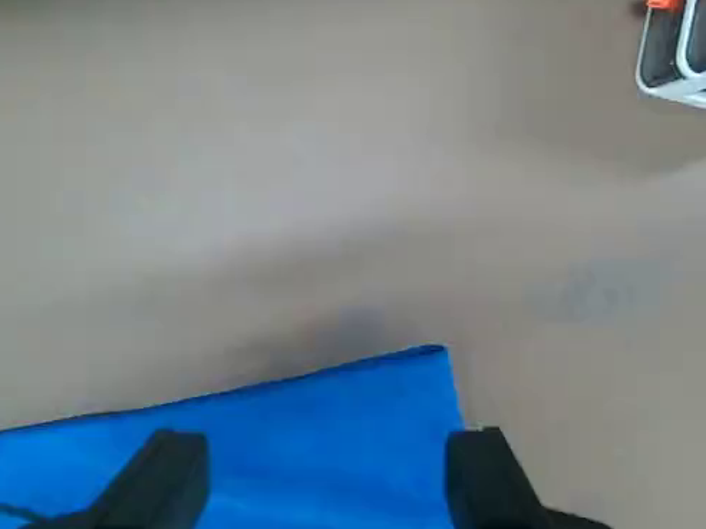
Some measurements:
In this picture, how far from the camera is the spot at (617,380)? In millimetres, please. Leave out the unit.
480
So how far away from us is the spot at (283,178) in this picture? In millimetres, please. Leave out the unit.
432
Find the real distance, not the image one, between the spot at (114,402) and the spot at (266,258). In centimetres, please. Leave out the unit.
15.8
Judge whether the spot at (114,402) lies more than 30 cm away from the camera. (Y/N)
Y
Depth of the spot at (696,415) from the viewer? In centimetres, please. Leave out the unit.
49.3
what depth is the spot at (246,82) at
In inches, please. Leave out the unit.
16.7
